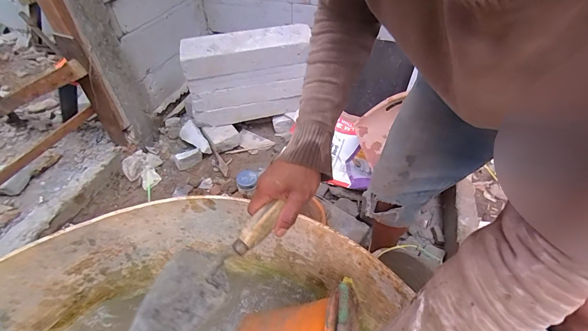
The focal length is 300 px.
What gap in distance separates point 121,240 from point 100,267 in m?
0.10

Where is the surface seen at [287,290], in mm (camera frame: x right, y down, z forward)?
(-17, 350, 842)

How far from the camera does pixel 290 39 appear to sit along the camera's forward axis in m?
1.27

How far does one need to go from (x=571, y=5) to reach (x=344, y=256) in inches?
21.51

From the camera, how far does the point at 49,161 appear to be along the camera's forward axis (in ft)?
4.37

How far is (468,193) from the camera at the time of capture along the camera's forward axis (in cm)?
113.1

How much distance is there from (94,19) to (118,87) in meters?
0.25

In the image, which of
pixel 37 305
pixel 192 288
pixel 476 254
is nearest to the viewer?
pixel 476 254

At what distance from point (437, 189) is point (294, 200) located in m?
0.41

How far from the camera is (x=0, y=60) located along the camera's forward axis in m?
1.79

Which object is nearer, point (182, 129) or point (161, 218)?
point (161, 218)

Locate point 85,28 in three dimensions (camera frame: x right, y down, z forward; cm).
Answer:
(-69.8, -45.8, 100.2)

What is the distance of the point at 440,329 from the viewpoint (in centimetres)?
31.0

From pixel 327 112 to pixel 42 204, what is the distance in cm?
125.7

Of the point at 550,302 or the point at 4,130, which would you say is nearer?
the point at 550,302

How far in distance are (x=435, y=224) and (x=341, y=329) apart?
3.106ft

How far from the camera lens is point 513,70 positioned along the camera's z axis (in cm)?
20.8

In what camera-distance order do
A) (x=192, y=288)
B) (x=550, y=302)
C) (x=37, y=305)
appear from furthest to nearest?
(x=37, y=305), (x=192, y=288), (x=550, y=302)

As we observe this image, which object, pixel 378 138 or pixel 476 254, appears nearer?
pixel 476 254

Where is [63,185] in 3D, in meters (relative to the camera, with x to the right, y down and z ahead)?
(-0.945, 0.081, 1.227)

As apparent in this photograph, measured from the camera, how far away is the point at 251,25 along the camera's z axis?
5.049 ft

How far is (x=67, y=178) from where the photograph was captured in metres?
1.25

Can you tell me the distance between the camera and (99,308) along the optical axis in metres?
0.79
